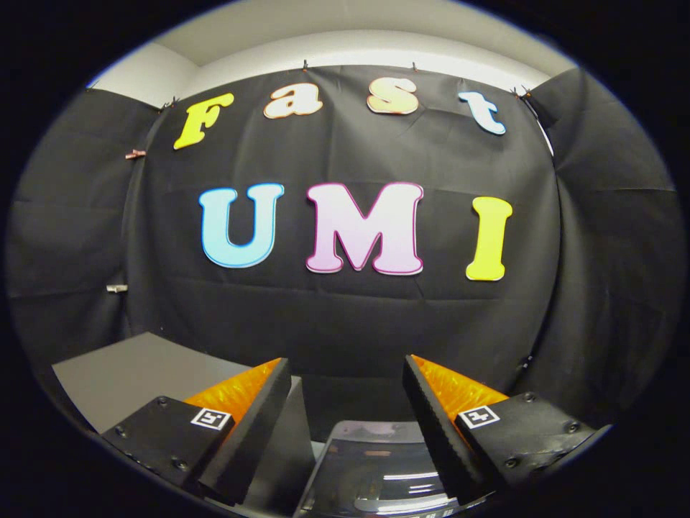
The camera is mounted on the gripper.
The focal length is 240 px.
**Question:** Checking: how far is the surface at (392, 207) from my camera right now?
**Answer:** 71.2 cm

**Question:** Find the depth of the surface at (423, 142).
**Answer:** 69.1 cm

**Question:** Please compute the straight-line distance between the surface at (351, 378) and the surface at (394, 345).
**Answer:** 20.9 cm

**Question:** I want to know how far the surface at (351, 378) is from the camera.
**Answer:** 73.4 cm

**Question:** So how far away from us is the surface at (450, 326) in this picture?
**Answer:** 70.6 cm

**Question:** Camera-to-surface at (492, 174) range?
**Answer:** 67.3 cm

